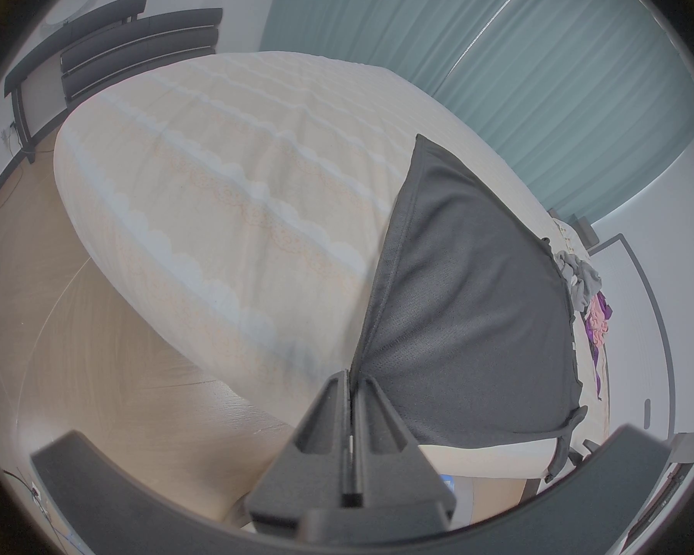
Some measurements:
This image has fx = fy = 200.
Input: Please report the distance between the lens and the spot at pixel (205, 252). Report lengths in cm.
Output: Around 10.7 cm
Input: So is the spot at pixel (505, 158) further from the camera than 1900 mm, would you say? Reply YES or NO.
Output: NO
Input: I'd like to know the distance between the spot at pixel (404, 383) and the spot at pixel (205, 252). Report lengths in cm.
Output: Around 15.1 cm
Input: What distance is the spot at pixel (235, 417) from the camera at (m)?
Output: Around 0.379 m
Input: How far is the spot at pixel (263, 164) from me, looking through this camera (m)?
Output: Around 0.149 m
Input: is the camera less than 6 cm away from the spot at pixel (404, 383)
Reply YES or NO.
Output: NO
